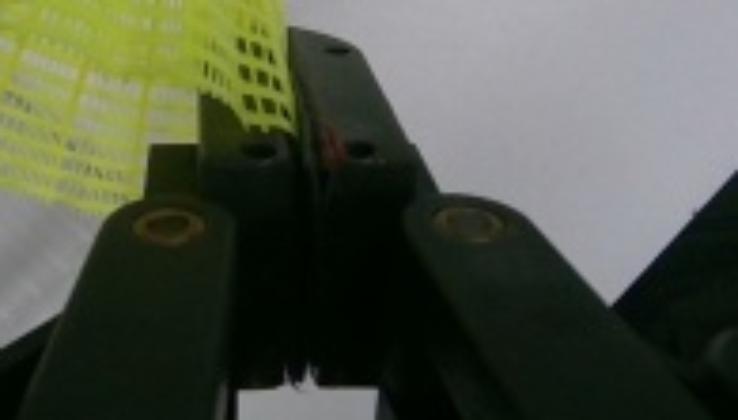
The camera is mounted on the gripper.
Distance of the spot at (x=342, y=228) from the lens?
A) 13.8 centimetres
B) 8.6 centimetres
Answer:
B
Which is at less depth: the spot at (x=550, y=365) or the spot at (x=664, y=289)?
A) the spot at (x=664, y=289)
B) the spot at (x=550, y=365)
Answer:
B
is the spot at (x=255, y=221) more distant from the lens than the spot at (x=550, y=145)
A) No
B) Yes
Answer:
A
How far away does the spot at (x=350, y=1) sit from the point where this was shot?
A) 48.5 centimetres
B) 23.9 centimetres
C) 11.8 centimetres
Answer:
B
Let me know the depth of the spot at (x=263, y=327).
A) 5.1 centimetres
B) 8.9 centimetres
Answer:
B
